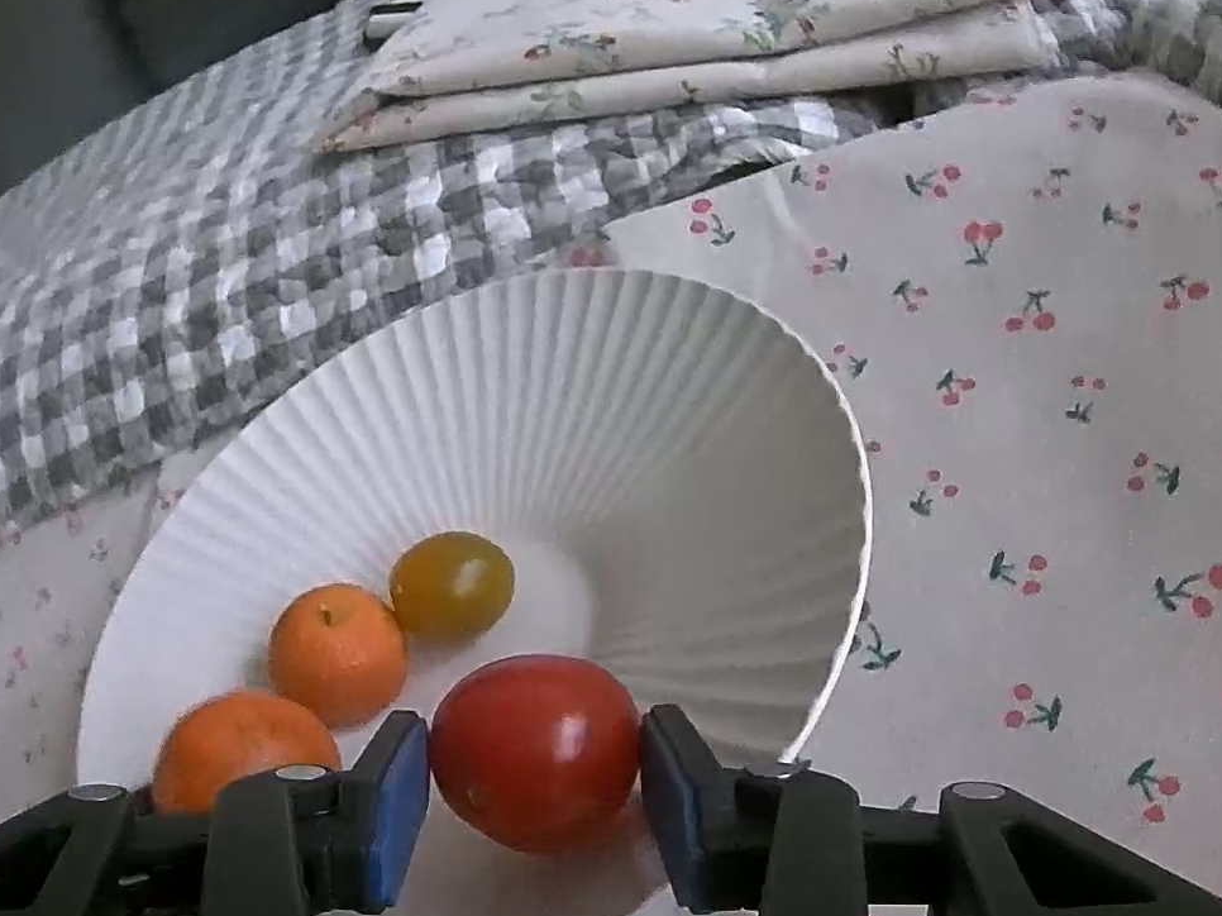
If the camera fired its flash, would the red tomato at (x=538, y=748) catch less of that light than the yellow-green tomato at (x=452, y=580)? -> no
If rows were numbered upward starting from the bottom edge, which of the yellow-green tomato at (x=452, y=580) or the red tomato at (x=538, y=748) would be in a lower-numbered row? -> the red tomato
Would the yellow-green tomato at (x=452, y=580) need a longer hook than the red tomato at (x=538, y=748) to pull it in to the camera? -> yes
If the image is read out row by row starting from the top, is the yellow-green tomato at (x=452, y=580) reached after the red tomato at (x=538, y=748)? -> no
